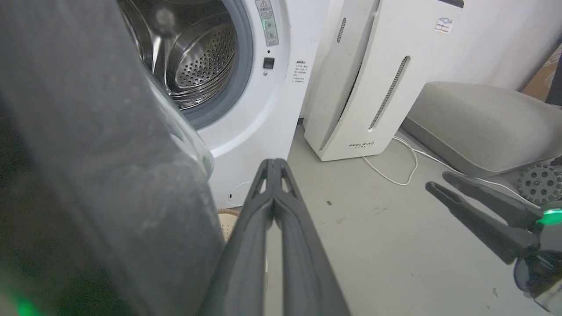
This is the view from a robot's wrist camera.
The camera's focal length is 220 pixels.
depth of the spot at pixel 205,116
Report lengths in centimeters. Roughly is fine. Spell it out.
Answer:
Forty-seven centimetres.
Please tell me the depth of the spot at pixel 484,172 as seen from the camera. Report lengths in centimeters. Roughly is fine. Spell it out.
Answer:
One hundred nineteen centimetres.
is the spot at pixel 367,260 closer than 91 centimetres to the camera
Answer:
Yes.
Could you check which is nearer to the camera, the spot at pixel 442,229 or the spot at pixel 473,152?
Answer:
The spot at pixel 442,229.
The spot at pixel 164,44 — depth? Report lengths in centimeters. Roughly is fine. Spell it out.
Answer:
Sixty-six centimetres.
